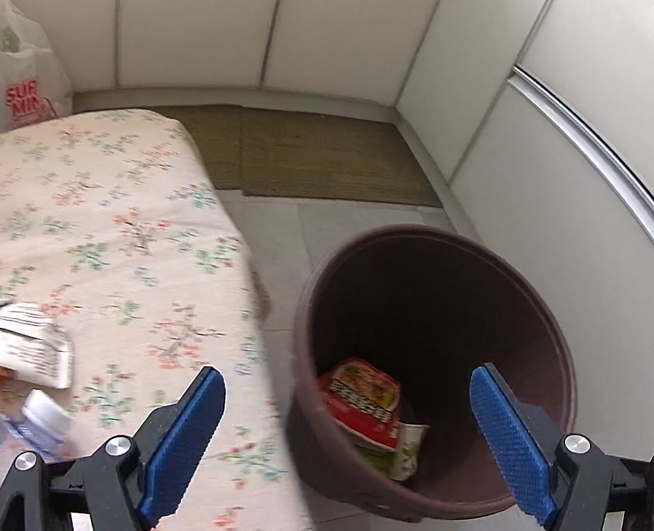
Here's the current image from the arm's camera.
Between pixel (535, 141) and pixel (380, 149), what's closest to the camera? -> Pixel (535, 141)
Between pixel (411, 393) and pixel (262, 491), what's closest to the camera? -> Pixel (262, 491)
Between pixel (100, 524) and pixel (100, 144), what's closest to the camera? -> Pixel (100, 524)
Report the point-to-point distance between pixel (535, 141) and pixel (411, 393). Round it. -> 47 cm
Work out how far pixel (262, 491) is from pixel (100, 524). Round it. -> 18 cm
